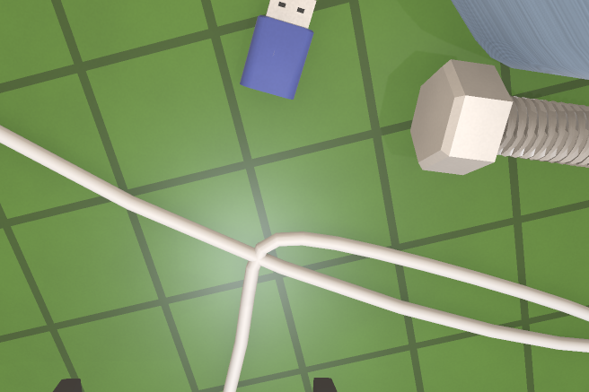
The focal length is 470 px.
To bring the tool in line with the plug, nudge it right.
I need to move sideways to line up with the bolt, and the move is 4.0 inches to the right.
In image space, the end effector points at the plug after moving up.
